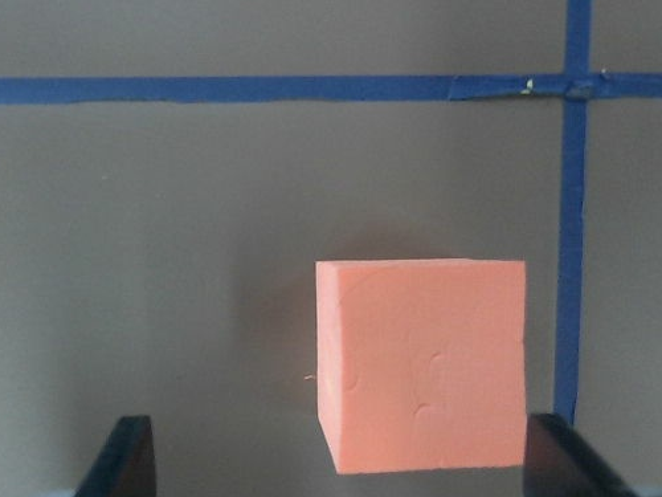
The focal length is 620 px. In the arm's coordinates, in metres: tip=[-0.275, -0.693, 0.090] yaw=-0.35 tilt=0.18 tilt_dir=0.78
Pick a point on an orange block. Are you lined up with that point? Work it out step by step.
Orange block: at (421, 385)
Where the gripper would land: (323, 400)
Gap right in the image ≈ 0.028 m
Gap up in the image ≈ 0.007 m
Image right, in the arm's axes = (cos(yaw), sin(yaw)) = (cos(-0.35), sin(-0.35)) = (0.939, -0.343)
Image up, in the arm's axes = (-sin(yaw), cos(yaw)) = (0.343, 0.939)
Move = gap right × image right + gap up × image up = 0.028 × (0.939, -0.343) + 0.007 × (0.343, 0.939) = (0.029, -0.003) m
New position = tip + move = (-0.275, -0.693) + (0.029, -0.003) = (-0.246, -0.696) m
Length of the move = √(0.029² + (-0.003)²) = 0.029 m
Lined up (within 0.02 m)? 0.029 ≥ 0.02, so no
